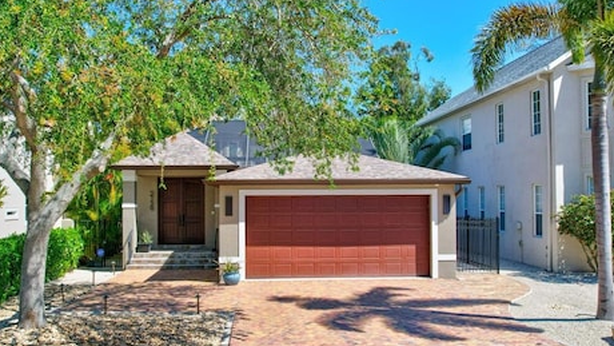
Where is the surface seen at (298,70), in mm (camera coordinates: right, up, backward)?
(-168, 1894, -9108)

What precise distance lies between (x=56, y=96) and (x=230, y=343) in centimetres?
480

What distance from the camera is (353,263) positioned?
14.3m

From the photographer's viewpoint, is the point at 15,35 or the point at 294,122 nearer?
the point at 15,35

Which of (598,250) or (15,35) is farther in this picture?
(598,250)

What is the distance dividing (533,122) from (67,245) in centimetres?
1558

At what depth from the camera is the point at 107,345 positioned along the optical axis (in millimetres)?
7526

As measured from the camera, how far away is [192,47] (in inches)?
298

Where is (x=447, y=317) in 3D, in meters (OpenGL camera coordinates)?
(2.79, -2.87, -9.89)

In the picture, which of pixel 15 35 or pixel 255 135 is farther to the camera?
pixel 255 135

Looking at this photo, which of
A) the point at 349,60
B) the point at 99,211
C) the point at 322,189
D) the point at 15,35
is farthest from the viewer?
the point at 99,211

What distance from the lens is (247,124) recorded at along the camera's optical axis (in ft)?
26.3

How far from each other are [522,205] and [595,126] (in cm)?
828

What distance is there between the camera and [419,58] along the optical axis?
44.1m

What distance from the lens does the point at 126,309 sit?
10.1 metres

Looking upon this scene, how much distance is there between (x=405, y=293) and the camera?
40.1 feet

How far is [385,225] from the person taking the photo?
14446mm

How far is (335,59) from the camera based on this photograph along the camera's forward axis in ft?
28.9

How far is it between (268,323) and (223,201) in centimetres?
523

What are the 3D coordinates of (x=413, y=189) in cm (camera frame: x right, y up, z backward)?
(305, -47, -1439)

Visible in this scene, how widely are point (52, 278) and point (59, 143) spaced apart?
982 centimetres

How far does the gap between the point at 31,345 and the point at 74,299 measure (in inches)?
156

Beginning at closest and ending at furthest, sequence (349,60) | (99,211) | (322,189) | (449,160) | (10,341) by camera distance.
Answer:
(10,341)
(349,60)
(322,189)
(99,211)
(449,160)
